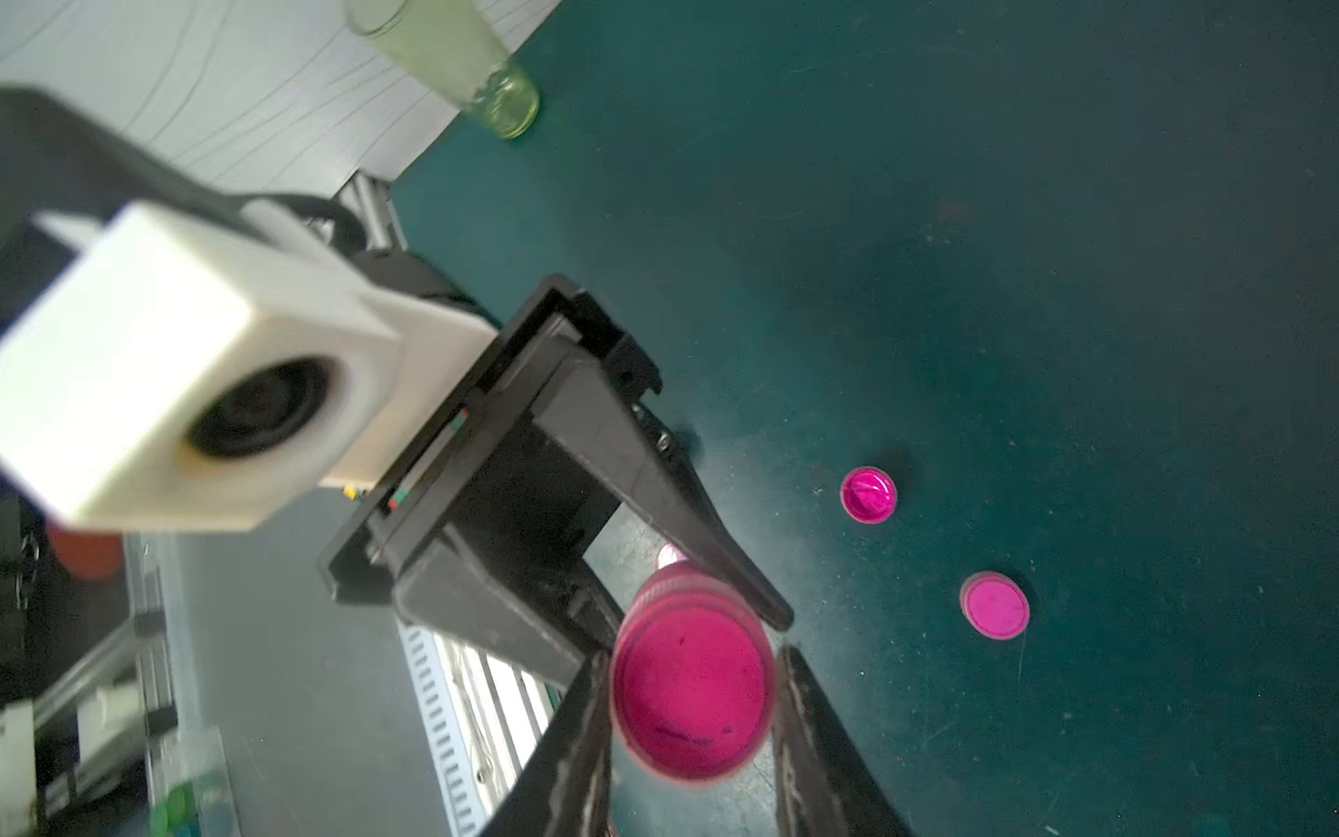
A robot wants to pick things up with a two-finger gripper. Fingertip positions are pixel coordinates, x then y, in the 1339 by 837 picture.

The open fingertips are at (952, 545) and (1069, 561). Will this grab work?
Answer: No

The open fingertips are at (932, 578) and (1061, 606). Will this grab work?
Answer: Yes

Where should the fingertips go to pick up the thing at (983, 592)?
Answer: [[958, 637], [1030, 570]]

